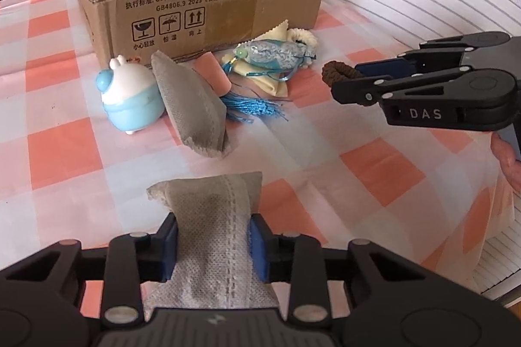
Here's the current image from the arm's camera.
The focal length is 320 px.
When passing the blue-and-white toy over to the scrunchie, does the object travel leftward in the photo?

No

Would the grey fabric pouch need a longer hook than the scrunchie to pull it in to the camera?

No

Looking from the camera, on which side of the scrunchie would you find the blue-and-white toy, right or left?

Left

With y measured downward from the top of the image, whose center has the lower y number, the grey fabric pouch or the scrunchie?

The scrunchie

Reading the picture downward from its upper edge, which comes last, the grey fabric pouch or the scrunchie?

The grey fabric pouch

